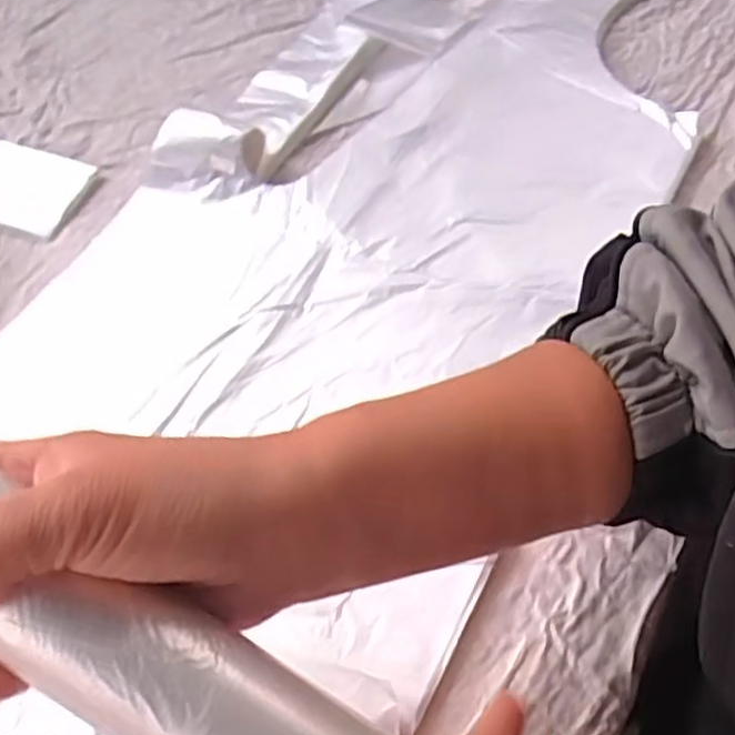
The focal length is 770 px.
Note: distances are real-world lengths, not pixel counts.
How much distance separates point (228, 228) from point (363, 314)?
0.379 ft

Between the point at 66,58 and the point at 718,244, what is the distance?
1.747 feet

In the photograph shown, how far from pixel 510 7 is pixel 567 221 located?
0.682 feet

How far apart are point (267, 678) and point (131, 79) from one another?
1.717 feet

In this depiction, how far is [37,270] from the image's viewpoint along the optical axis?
49.9cm

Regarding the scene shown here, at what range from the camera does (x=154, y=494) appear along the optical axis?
0.20m

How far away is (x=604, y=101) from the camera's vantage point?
20.02 inches

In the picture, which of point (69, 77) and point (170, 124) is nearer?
point (170, 124)

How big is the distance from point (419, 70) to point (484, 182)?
12.5 centimetres

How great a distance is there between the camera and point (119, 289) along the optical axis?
0.47m

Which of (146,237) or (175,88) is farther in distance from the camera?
(175,88)

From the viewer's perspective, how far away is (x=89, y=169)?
54.5cm

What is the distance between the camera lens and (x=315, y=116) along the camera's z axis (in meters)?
0.54

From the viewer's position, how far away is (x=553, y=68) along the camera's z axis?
21.05 inches

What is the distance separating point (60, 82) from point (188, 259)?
0.23m

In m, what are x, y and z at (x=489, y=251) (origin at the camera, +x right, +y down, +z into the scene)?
(0.071, -0.066, 0.449)

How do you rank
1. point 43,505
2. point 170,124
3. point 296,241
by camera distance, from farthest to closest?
point 170,124
point 296,241
point 43,505

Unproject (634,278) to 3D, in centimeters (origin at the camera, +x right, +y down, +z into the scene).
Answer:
(9.4, -3.1, 26.7)

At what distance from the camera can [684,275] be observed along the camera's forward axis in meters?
0.26

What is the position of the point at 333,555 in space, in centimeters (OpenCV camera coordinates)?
(-1.0, 5.6, 22.6)

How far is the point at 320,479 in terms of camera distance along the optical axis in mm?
220

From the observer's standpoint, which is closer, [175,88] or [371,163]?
[371,163]

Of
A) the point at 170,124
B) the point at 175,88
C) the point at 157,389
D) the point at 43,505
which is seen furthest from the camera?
the point at 175,88
